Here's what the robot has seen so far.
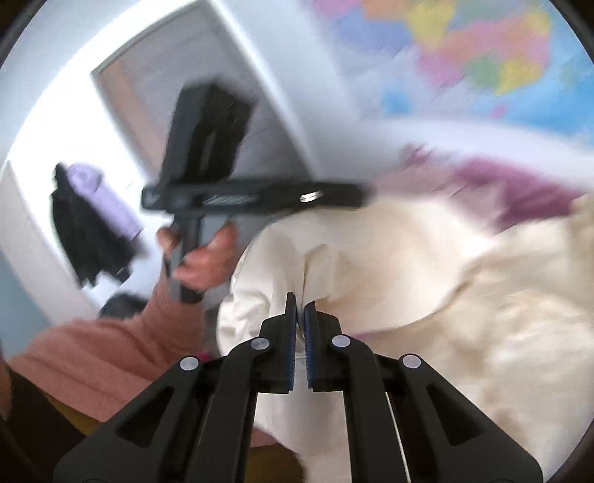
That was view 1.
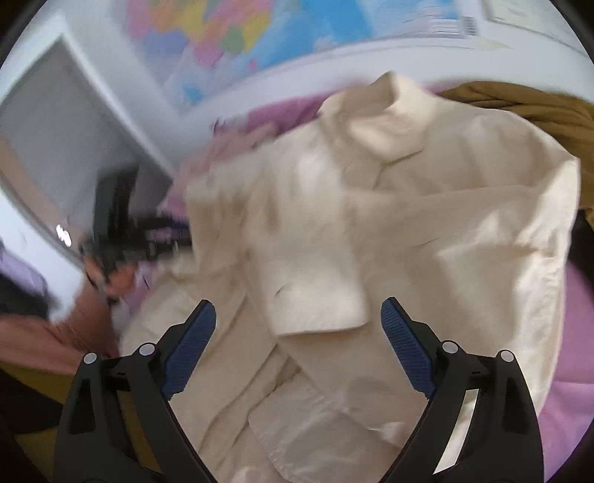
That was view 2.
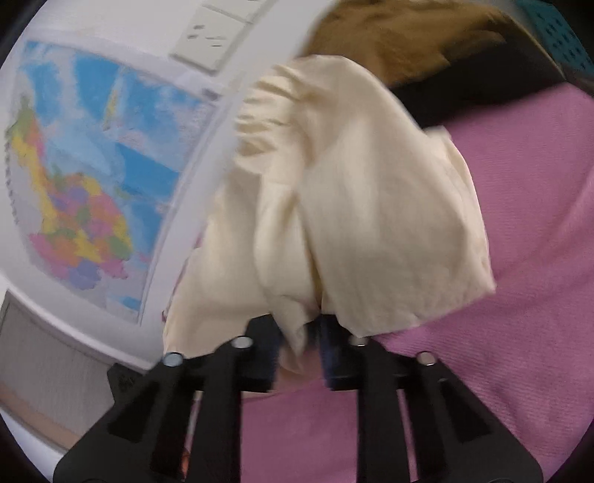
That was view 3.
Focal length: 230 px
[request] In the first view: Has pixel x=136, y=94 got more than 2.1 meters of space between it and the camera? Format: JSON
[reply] {"result": false}
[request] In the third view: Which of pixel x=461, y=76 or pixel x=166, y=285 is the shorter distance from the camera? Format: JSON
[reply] {"result": "pixel x=461, y=76"}
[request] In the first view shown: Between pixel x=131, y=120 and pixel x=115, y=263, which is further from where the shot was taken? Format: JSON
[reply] {"result": "pixel x=115, y=263"}
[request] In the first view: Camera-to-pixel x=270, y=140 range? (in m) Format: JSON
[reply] {"result_m": 1.37}
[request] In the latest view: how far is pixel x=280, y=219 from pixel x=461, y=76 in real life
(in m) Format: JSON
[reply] {"result_m": 0.15}
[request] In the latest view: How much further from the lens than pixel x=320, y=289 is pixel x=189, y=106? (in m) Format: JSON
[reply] {"result_m": 0.18}
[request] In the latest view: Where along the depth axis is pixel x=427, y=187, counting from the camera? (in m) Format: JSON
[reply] {"result_m": 0.06}
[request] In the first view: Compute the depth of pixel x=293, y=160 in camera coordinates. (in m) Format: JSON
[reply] {"result_m": 1.47}
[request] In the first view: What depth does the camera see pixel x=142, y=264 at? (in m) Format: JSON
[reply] {"result_m": 1.40}
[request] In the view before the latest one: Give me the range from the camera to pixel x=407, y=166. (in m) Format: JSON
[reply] {"result_m": 0.23}
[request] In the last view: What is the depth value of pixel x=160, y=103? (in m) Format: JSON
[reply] {"result_m": 0.25}
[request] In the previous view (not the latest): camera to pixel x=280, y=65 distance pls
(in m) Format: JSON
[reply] {"result_m": 0.35}
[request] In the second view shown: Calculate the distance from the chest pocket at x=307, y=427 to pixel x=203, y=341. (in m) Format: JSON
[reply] {"result_m": 0.13}
